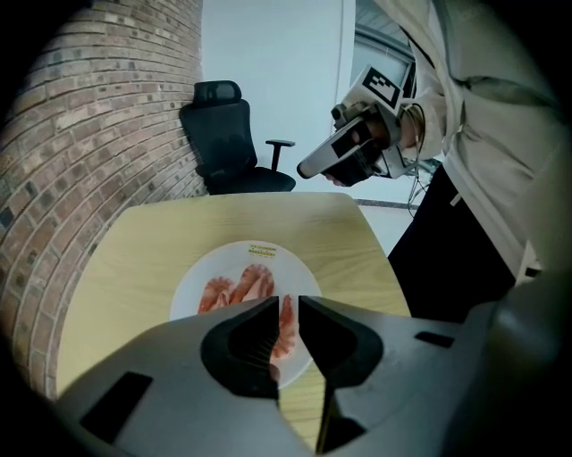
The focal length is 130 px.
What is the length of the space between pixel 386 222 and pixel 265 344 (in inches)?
68.31

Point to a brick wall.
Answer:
[80,162]

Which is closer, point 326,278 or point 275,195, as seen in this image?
point 326,278

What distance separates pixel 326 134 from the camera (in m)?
1.001

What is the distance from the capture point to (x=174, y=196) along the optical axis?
648mm

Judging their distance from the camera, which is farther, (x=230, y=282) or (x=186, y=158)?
(x=186, y=158)

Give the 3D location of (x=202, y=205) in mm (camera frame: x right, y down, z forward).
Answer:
(-172, -48, 237)

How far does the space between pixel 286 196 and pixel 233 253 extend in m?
0.150

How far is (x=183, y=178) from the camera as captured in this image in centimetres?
70.6

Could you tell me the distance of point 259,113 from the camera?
882 millimetres

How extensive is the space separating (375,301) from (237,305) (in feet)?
0.461

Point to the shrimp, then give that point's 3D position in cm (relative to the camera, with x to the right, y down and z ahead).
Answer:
[254, 284], at (-3.6, 5.7, 13.2)

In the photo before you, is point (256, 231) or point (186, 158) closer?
point (256, 231)

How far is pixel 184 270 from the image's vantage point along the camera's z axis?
0.477 feet

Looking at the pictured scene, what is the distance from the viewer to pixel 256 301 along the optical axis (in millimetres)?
98

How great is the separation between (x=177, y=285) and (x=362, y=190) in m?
1.710

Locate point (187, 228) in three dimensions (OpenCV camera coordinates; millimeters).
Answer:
(-173, -3, 196)

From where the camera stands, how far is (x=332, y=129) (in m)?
0.971

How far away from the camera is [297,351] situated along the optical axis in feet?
0.298
